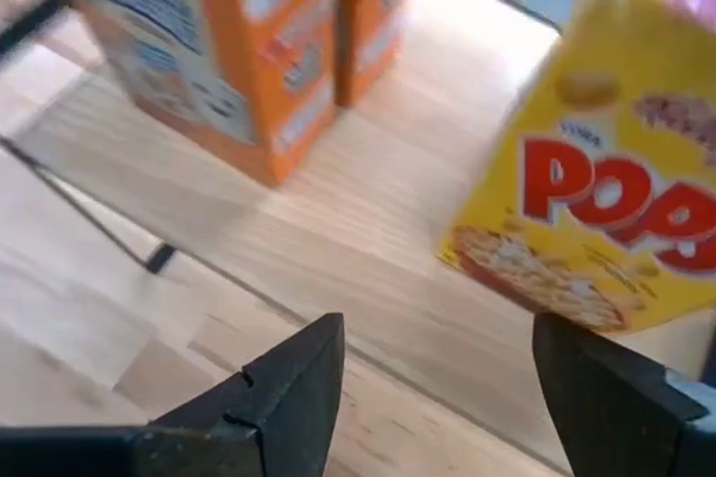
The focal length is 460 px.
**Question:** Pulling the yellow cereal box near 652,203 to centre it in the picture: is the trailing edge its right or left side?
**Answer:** right

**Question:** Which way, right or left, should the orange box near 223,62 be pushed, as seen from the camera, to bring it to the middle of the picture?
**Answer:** right

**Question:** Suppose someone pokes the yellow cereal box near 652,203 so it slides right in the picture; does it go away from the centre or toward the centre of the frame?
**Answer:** away from the centre

